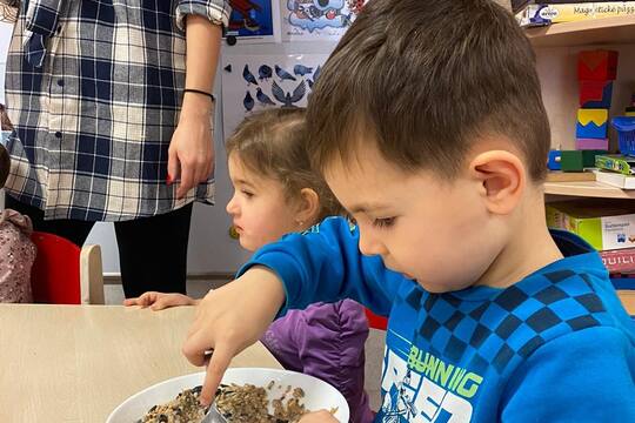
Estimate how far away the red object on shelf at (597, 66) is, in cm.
184.8
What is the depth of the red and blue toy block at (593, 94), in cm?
186.8
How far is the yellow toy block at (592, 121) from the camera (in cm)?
185.7
